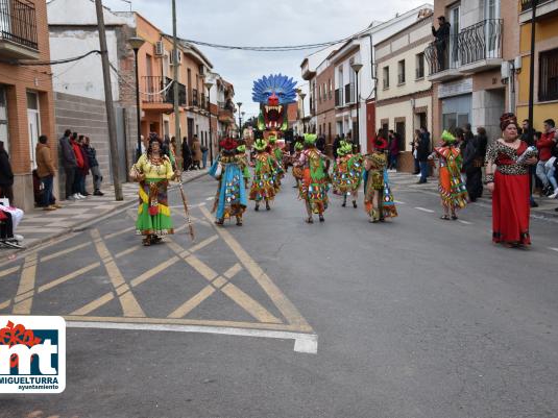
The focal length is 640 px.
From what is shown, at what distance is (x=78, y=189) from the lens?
19.1m

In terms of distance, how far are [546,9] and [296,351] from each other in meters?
14.8

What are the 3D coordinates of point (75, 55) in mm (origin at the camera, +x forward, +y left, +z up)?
(29414, 9318, 7023)

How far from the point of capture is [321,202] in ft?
40.6

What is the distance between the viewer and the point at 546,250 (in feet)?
30.1

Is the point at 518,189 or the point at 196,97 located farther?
the point at 196,97

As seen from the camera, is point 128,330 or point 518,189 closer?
point 128,330

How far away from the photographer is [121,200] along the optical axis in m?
17.8

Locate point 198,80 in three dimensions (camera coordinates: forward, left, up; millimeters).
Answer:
(50099, 6268, 10010)

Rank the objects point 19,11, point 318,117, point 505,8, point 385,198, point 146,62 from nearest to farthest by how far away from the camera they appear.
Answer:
point 385,198 → point 19,11 → point 505,8 → point 146,62 → point 318,117

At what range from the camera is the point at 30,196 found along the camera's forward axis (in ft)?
52.2

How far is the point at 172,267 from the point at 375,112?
28.5 metres

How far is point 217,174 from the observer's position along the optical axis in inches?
483

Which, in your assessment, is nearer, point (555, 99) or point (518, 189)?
point (518, 189)

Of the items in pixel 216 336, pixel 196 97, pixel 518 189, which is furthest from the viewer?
pixel 196 97

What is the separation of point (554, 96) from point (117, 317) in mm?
14863

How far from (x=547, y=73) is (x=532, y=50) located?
10.4 feet

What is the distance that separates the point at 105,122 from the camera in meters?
23.6

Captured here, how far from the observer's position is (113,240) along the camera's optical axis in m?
10.8

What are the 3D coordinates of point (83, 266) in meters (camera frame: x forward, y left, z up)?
(8.46, 2.57, -0.76)

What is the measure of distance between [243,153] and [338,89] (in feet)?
112

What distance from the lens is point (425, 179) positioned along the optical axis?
2200 cm

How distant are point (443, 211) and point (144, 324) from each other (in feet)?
32.9
